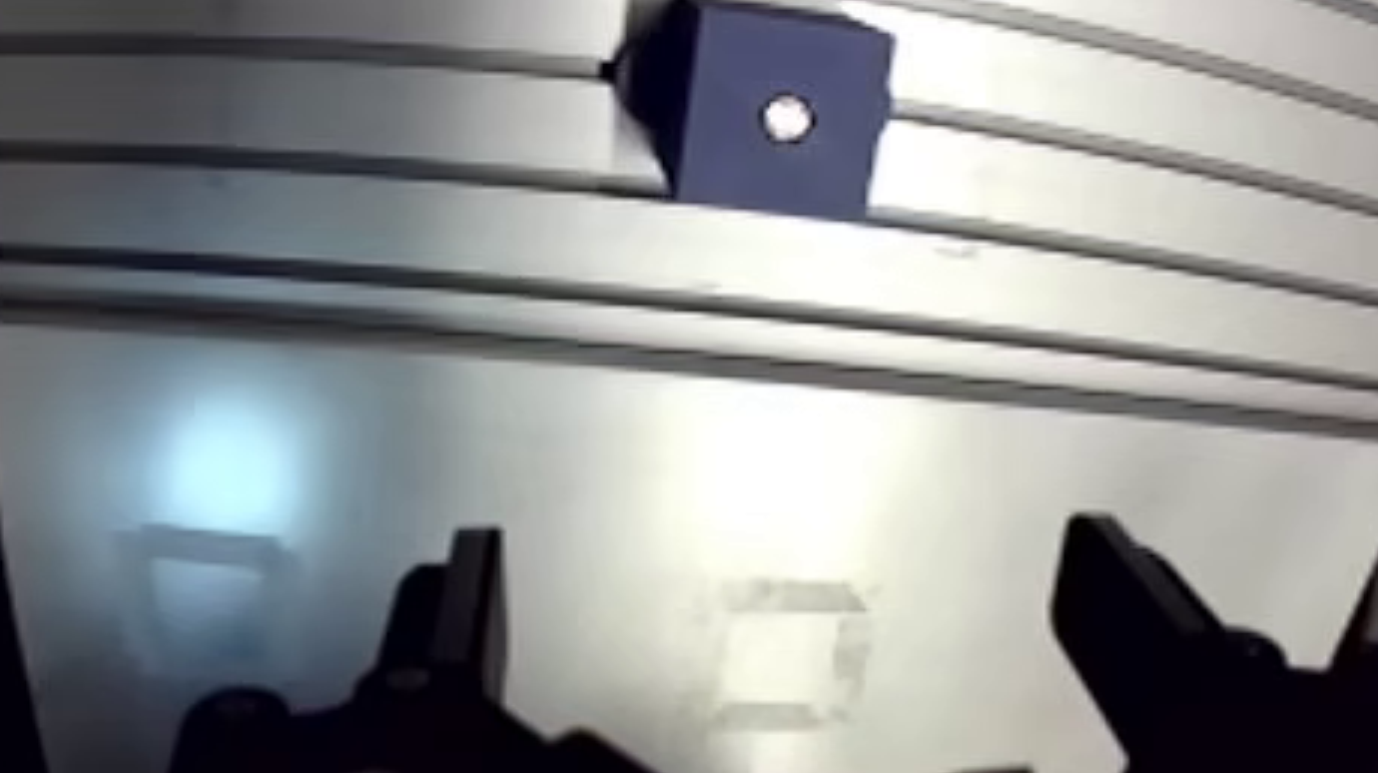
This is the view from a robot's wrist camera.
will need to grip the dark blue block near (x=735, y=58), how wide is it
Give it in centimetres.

7.4

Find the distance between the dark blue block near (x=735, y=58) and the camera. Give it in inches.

15.7

